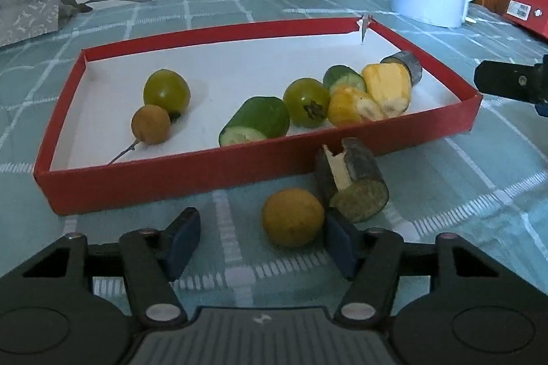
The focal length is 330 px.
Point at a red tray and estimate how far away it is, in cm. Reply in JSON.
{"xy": [73, 191], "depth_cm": 15.6}
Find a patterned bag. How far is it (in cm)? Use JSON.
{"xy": [1, 9], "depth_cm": 38.4}
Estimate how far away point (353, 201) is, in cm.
15.4
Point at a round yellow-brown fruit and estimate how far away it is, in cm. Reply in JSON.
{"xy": [292, 215], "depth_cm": 14.0}
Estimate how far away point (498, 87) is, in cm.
14.5
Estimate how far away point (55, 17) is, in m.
0.425
